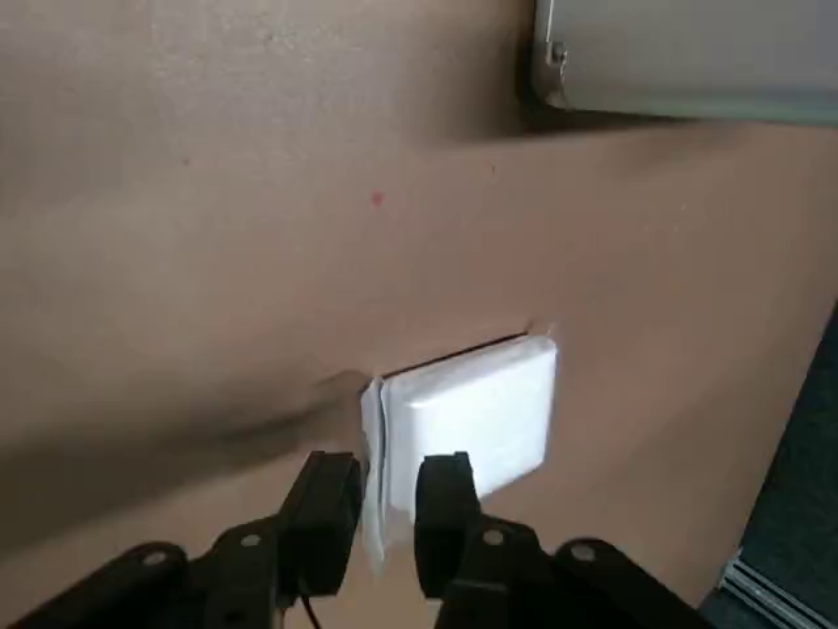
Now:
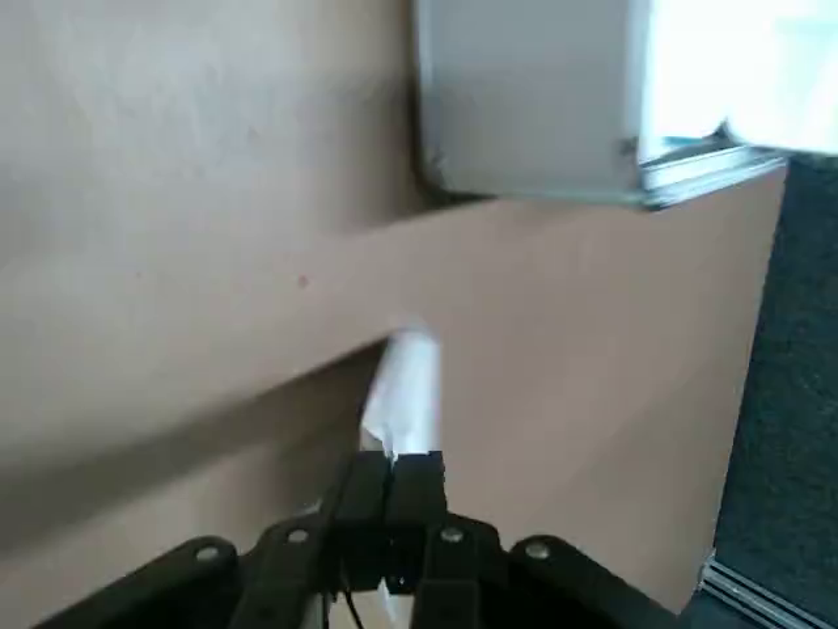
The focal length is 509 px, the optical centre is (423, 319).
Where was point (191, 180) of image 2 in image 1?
[259, 43]
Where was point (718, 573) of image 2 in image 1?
[741, 572]
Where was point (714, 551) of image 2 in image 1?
[740, 550]
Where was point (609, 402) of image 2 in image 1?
[675, 386]
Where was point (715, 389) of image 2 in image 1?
[776, 385]
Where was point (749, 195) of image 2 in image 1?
out of view
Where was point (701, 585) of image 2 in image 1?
[721, 582]
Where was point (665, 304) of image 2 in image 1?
[750, 285]
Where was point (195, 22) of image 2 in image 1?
out of view
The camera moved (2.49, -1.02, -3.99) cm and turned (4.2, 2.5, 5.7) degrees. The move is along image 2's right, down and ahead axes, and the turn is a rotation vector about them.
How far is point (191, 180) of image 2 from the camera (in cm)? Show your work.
Match in image 1: (259, 43)
Lens distortion: small
Corrected for the turn = (259, 43) rotated by (-4.2, -2.5, -5.7) degrees = (216, 104)
Disparity in y = 104 − 180 = -76 px
Pixels from centre = 104 − 319 = -215 px
Depth = (focal length × move down − pixels from centre × move ahead) / disparity = (509 × (-1.02) − (-215) × (-3.99)) / (-76) = (-519.18 − 857.85) / (-76) = -1377.03 / (-76) = 18.1 cm
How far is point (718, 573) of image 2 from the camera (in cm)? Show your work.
Match in image 1: (741, 572)
Lens distortion: small
Corrected for the turn = (741, 572) rotated by (-4.2, -2.5, -5.7) degrees = (747, 580)
Disparity in x = 747 − 718 = 29 px
Pixels from centre = 747 − 423 = 324 px
Depth = (focal length × move right − pixels from centre × move ahead) / disparity = (509 × 2.49 − 324 × (-3.99)) / 29 = (1267.41 − (-1292.76)) / 29 = 2560.17 / 29 = 88.3 cm
